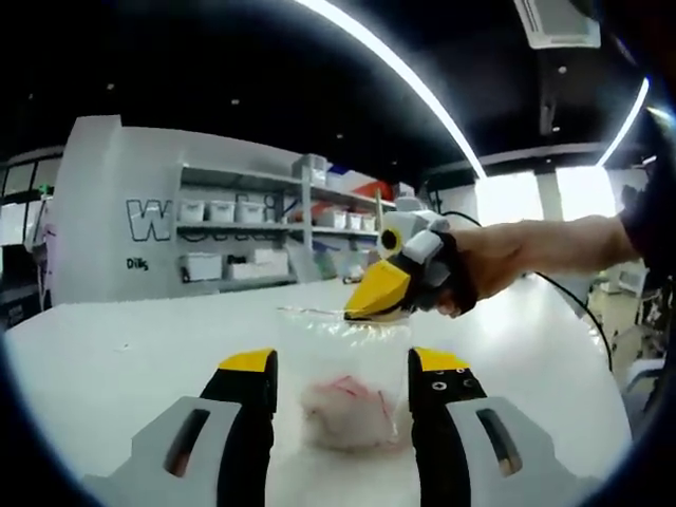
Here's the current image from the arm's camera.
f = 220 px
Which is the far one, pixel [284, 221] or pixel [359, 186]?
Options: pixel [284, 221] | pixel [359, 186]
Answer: pixel [359, 186]
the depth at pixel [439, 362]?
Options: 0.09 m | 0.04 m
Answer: 0.09 m
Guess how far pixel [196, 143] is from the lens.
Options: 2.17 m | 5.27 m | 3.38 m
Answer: 2.17 m
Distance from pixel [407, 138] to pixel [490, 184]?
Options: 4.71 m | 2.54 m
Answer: 2.54 m
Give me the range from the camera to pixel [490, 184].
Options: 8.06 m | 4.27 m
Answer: 4.27 m
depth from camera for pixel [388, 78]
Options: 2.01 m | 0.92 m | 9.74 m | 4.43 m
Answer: 2.01 m
